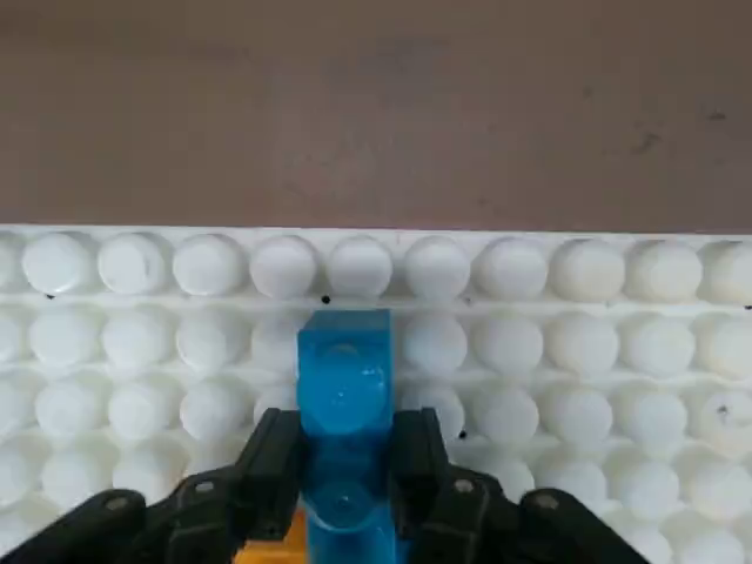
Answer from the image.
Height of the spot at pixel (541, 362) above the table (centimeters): 2.8
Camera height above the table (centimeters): 22.1
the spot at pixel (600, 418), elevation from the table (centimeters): 3.7
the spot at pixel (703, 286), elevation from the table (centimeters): 3.2
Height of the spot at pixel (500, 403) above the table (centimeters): 3.5
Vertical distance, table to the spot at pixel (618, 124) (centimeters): 0.0
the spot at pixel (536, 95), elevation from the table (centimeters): 0.0
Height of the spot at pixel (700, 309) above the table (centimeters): 2.7
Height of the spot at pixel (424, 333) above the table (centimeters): 3.6
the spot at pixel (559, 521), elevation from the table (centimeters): 13.8
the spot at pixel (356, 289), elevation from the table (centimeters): 3.6
